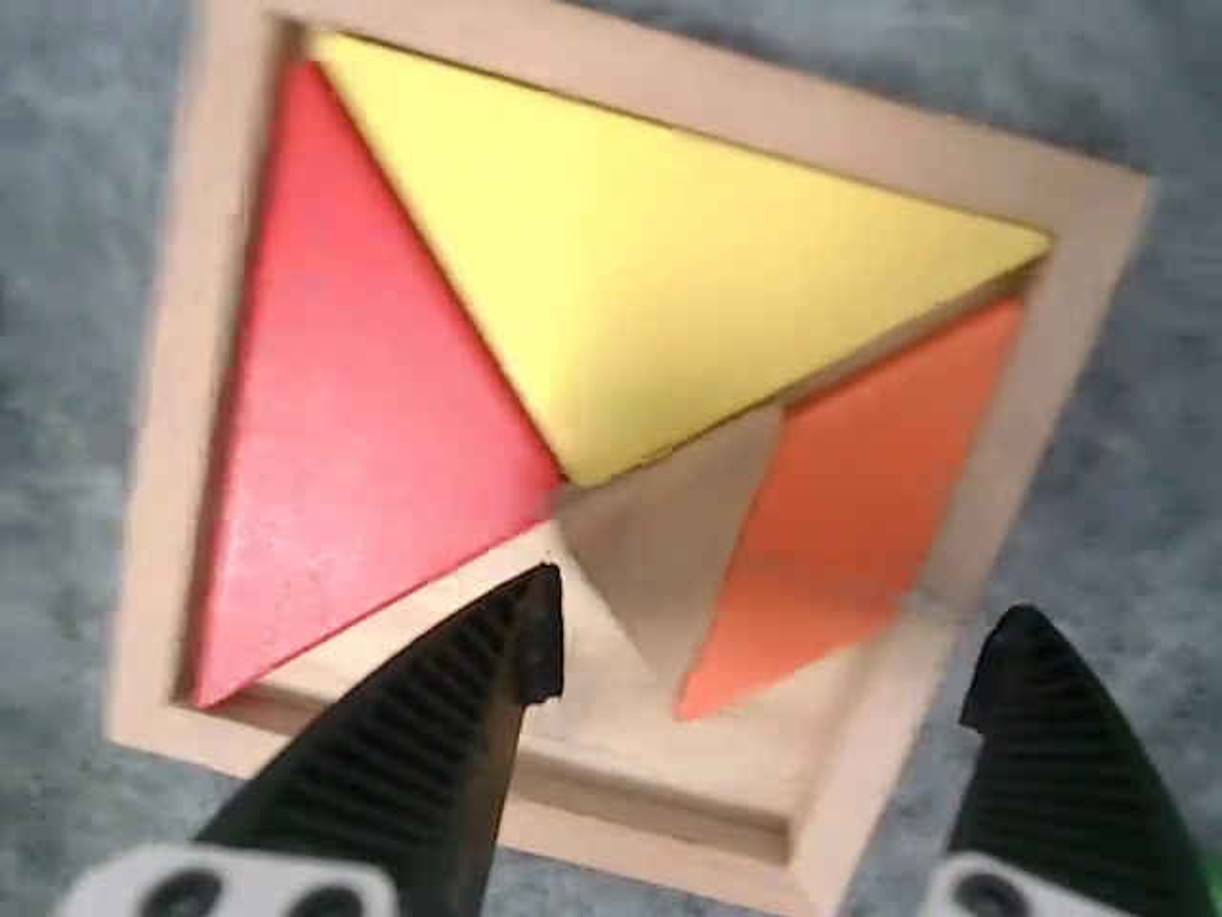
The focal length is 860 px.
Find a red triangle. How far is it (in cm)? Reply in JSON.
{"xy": [384, 459], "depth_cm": 13.0}
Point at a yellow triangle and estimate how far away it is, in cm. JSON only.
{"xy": [655, 276], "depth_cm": 11.8}
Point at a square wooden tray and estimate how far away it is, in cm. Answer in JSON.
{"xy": [753, 803], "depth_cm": 14.3}
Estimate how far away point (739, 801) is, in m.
0.14
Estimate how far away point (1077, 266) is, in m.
0.11
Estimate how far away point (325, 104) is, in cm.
11.6
